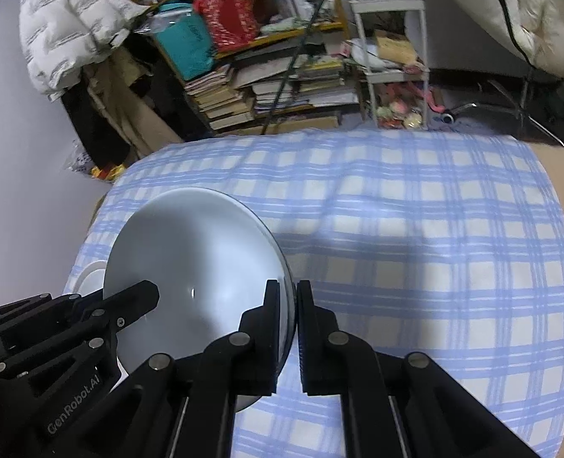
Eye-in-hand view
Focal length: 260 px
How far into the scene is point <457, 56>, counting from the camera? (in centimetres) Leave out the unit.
77.6

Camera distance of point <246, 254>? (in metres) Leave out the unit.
0.146

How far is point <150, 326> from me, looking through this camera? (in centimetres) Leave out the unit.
14.2

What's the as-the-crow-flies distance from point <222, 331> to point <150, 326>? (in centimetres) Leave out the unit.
4.8

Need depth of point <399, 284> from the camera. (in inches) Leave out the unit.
9.2

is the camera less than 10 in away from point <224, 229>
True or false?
true

